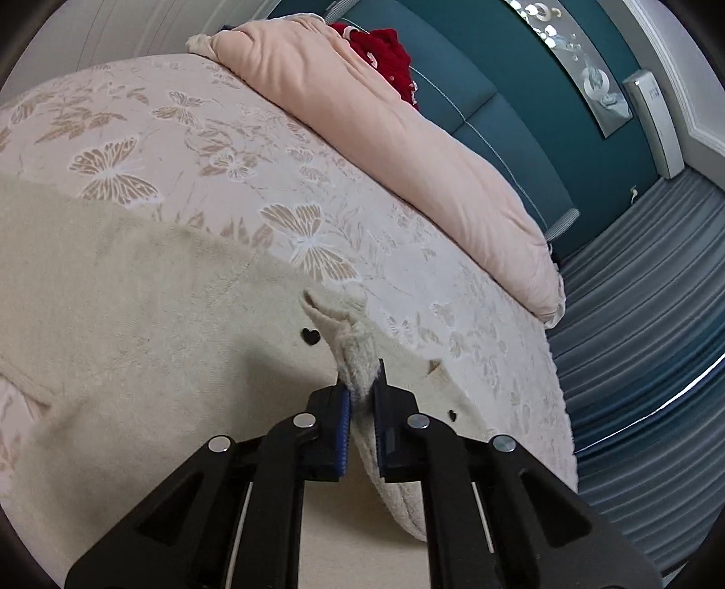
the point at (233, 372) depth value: 19.9 centimetres
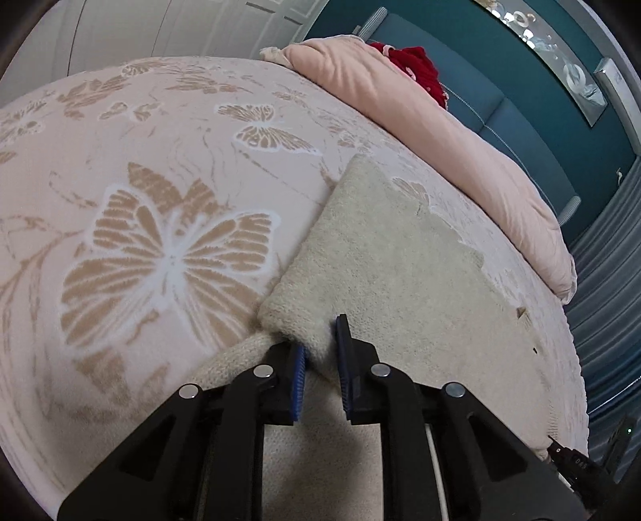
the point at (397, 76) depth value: 60.1 centimetres
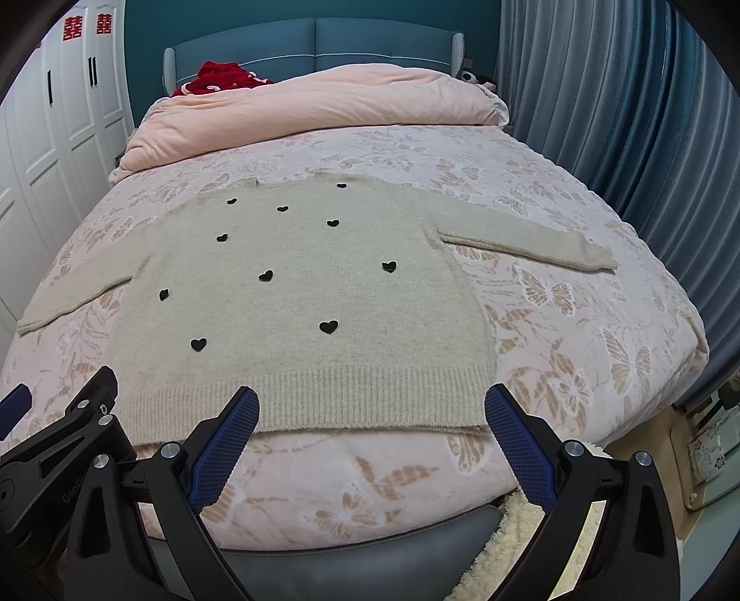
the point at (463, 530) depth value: 21.7 centimetres
